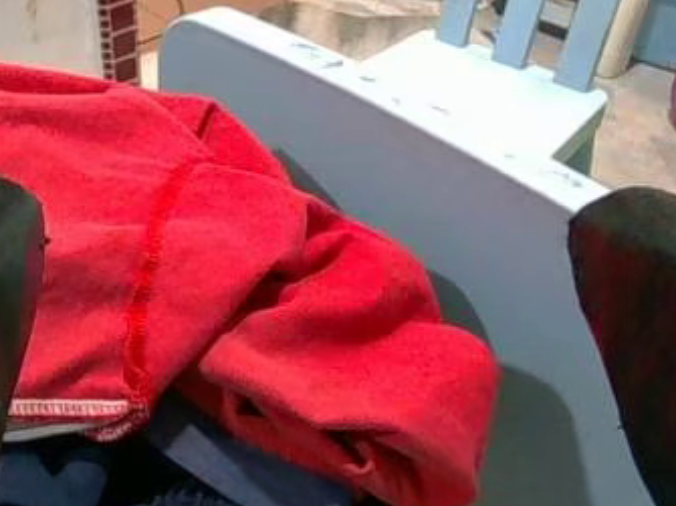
1. How far is the surface at (610, 255) from where the picture was taken?
0.095 m.
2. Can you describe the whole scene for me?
A red cloth item with visible seams is bunched up on the left and in the middle, with dark blue material beneath it. Behind it is a pale blue-grey board with a rounded corner and scuffed edge, and beyond that is what looks like a small light blue chair with a slatted back. Dark gripper fingers show at both sides of the view.
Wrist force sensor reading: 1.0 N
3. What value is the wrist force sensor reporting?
1.0 N
4. How far does the surface at (83, 484) lie from the point of view of this shot?
0.256 m.
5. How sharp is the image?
Slightly soft and grainy
6. What's the camera's distance to the red garment @ (105, 194)?
0.298 m.
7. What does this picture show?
A crumpled red piece of fabric lies against a pale blue-grey panel, with dark gripper fingers at the left and right edges.
